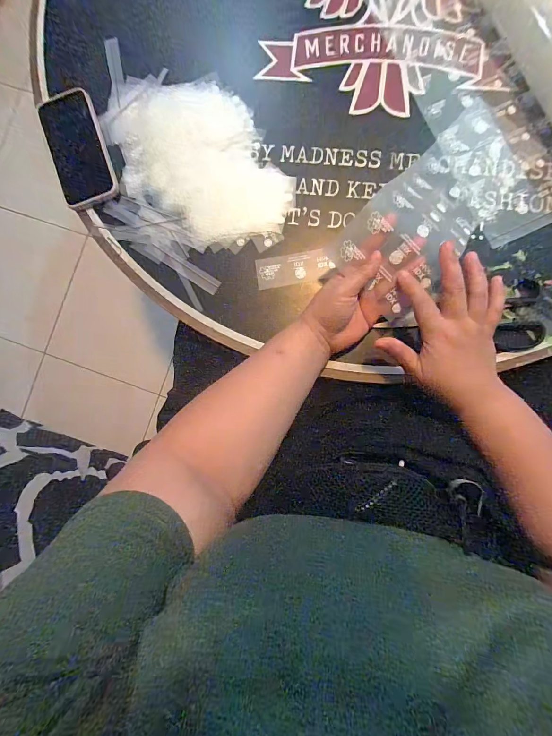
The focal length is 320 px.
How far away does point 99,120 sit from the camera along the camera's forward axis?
42.3cm

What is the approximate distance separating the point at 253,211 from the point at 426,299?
0.238 meters

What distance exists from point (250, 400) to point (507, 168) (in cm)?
41.6

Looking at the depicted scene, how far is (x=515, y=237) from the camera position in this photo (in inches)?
14.90

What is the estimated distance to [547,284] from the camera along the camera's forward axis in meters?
0.375

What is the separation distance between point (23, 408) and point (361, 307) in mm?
1108

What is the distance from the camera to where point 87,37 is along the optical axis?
0.441 m

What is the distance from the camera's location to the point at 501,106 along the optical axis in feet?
1.278

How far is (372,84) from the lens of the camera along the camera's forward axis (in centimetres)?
40.3

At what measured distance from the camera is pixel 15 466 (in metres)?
0.779

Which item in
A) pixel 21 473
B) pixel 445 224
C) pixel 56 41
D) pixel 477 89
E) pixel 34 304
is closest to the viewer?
pixel 445 224

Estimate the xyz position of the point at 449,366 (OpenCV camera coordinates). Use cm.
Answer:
(17.2, -0.2, 31.6)

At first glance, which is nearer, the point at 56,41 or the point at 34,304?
the point at 56,41

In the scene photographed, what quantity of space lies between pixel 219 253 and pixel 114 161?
0.614 ft

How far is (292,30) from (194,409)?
0.501m

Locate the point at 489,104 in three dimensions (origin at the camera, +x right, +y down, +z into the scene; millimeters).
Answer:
(262, -323, 391)

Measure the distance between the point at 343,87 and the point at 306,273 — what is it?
0.245 meters

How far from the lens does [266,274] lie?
40.7 centimetres

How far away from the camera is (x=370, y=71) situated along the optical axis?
40.5 cm

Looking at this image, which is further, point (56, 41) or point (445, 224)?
point (56, 41)

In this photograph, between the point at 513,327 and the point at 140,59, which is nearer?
the point at 513,327

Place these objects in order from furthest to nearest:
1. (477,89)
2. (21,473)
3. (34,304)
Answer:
(34,304), (21,473), (477,89)

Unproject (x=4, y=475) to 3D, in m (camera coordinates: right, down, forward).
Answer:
(-0.646, 0.257, 0.758)
